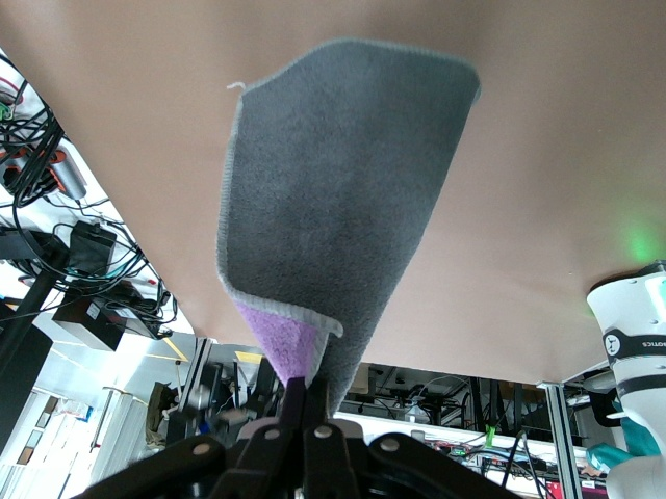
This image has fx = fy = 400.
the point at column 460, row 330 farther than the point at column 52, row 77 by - 464 mm.
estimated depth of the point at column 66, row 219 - 822 mm.
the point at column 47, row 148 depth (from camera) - 607 mm.
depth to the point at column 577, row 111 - 462 mm.
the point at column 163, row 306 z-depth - 1067 mm.
